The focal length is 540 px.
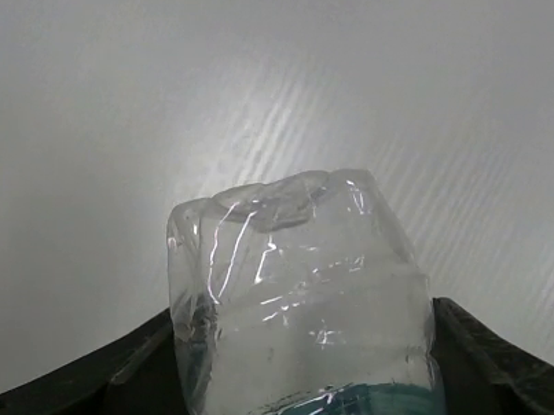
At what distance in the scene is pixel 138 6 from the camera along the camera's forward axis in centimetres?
25.0

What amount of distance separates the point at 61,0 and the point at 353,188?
0.154 meters

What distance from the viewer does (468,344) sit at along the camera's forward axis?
0.100 m

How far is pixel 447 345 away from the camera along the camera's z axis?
11.8 cm

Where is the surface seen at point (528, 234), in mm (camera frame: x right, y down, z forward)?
(104, 11, 212)

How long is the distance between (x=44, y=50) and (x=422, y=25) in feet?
0.541

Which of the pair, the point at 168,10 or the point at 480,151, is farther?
the point at 168,10

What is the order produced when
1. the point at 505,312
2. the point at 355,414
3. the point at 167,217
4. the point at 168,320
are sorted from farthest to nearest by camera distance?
the point at 167,217 → the point at 505,312 → the point at 168,320 → the point at 355,414

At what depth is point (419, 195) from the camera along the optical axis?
22.1 centimetres

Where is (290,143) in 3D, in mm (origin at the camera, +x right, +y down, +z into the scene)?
(6, -27, 232)

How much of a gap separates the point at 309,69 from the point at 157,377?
165mm

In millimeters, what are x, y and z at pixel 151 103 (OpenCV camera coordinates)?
(-53, -44, 242)

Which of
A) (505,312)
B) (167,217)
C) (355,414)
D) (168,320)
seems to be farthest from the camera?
(167,217)

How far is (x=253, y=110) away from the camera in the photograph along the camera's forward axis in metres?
0.236

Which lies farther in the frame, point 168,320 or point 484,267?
point 484,267

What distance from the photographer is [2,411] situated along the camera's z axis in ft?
0.245

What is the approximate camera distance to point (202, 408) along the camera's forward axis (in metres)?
0.128

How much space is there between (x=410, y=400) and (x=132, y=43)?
201mm

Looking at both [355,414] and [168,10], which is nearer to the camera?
[355,414]

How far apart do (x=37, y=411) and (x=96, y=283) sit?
0.542ft

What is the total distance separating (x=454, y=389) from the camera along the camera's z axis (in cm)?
11.1

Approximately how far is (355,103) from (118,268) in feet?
0.399

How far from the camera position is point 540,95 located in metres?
0.220
